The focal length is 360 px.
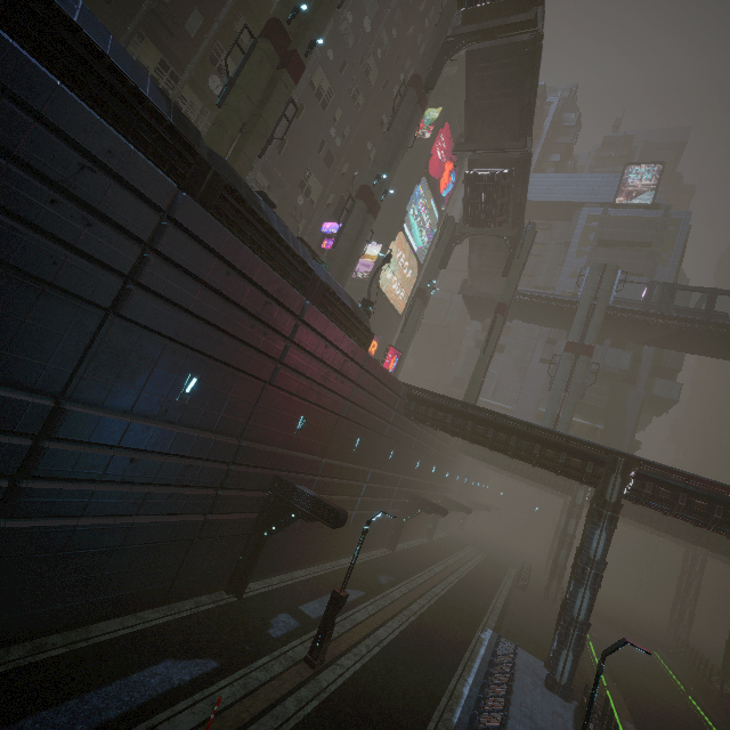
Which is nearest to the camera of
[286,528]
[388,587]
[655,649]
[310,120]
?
[286,528]

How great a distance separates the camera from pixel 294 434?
1634 cm

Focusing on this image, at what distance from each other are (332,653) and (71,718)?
838 centimetres

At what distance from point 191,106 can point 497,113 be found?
21.2 m

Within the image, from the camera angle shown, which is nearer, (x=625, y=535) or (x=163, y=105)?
(x=163, y=105)

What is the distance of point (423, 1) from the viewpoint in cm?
3294

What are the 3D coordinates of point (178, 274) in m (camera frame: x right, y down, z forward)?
(-5.08, -2.47, 9.95)

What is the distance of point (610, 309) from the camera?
33688 millimetres

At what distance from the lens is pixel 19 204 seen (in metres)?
7.02

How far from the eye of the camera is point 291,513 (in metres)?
14.9

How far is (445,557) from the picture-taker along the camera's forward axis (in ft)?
116

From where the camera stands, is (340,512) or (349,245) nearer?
(340,512)

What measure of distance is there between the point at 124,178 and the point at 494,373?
1922 inches

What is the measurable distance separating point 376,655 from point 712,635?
7271cm

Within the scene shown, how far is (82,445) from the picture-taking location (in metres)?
9.21

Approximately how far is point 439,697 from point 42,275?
18307 mm

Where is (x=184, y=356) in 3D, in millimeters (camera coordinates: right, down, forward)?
(-5406, -256, 10914)

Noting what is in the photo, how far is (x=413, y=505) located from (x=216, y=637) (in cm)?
2037

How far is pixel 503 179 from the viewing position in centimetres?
2925

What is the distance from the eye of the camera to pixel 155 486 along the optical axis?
1123 cm

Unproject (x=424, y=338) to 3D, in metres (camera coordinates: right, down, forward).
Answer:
(10.69, -4.79, 65.19)

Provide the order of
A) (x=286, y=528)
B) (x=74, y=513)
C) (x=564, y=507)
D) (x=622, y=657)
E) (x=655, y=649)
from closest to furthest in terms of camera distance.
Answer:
1. (x=74, y=513)
2. (x=286, y=528)
3. (x=622, y=657)
4. (x=655, y=649)
5. (x=564, y=507)

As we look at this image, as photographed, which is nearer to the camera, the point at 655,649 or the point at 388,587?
the point at 388,587
